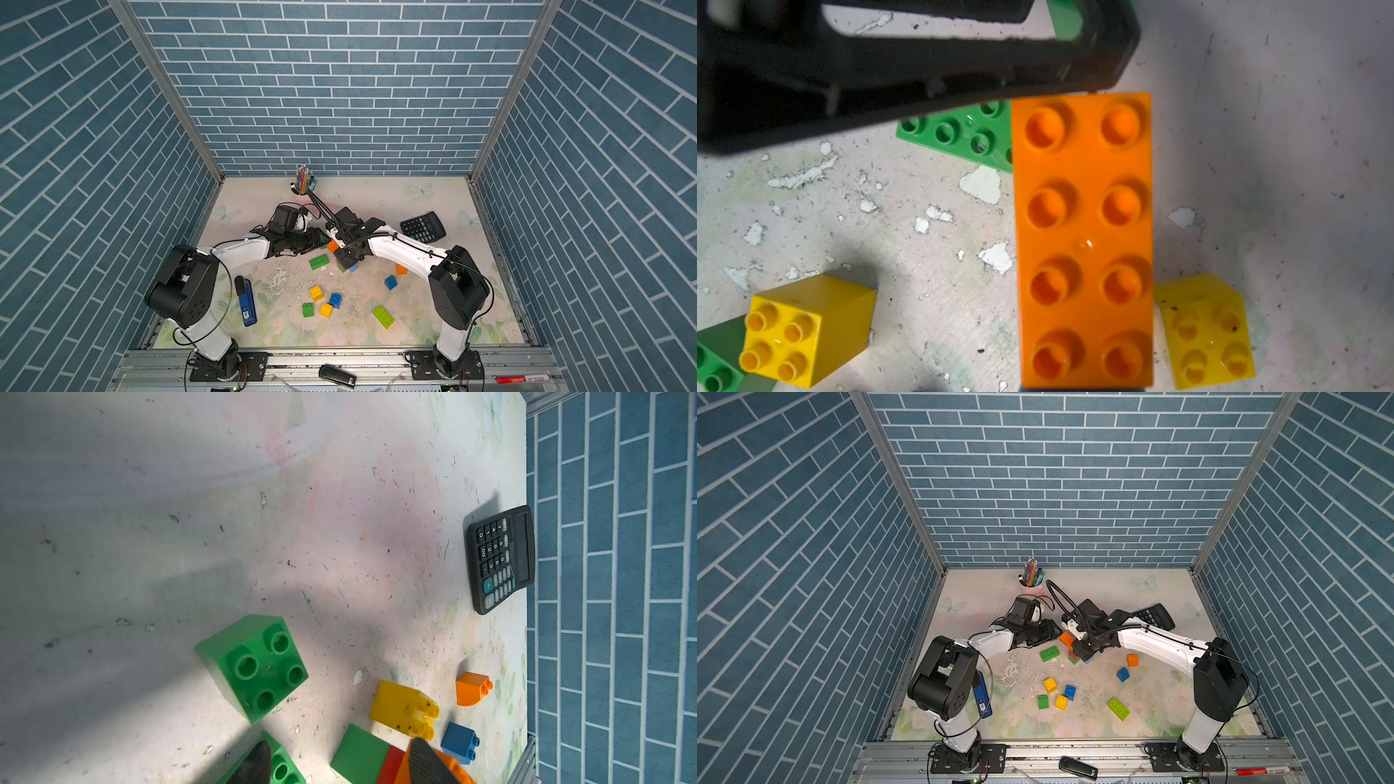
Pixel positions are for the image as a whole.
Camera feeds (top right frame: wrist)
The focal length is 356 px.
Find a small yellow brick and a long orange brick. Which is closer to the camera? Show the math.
Small yellow brick: pixel (1207, 330), depth: about 14.1 cm
Long orange brick: pixel (1084, 244), depth: about 8.2 cm
Comparison: 8.2 < 14.1
Closer to the camera: long orange brick
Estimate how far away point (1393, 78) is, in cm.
16.7
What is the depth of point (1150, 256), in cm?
8.2
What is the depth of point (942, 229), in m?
0.184
